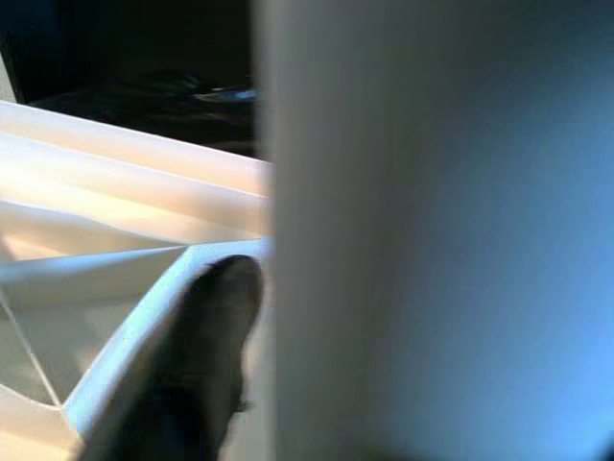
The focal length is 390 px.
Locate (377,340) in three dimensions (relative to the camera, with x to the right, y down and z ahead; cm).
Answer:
(1.4, 2.2, 7.5)

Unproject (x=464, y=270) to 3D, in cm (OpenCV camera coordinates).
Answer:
(2.8, 0.8, 6.9)

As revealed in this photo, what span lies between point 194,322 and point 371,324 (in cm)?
3.3

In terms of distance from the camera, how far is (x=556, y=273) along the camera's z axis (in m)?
0.069

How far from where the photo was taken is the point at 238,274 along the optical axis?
84mm

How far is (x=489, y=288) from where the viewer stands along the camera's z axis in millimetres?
72

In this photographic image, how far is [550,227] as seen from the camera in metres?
0.064

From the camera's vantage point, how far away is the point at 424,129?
0.057 m

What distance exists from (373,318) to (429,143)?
33mm

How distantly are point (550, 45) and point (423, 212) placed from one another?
28 mm

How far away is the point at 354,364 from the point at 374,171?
32 millimetres

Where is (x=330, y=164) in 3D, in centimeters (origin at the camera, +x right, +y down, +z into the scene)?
(0.4, -1.0, 6.6)

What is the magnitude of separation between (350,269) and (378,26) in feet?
0.129

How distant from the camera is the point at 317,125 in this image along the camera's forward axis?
0.221 feet

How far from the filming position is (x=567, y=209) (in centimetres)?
6.2

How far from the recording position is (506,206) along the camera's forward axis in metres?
0.064

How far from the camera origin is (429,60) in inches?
2.24
